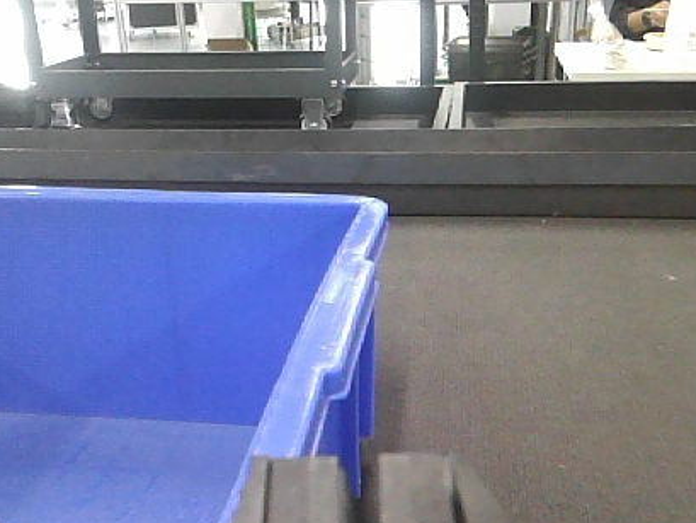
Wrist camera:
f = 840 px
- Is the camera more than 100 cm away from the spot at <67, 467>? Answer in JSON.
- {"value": false}
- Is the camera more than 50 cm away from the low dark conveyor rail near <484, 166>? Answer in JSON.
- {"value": true}
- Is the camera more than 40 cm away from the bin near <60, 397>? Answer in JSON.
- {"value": true}
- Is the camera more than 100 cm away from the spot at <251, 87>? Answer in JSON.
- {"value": true}
